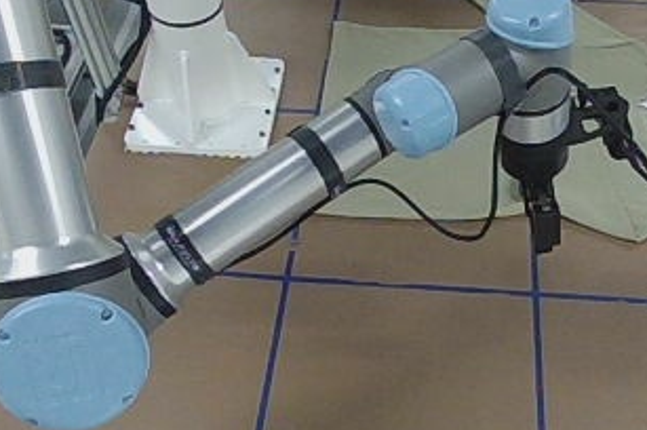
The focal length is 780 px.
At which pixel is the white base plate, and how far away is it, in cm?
(201, 93), 138.1 cm
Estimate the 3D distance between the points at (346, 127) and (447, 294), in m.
0.491
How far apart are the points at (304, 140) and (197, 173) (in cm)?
65.9
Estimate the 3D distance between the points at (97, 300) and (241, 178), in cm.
23.4
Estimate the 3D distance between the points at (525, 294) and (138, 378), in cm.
75.2
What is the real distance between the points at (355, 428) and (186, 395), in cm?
25.1
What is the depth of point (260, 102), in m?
1.462
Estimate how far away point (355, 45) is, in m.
1.583
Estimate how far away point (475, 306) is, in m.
1.221
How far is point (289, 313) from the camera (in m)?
1.215
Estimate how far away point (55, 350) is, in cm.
58.8
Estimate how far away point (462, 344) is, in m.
1.180
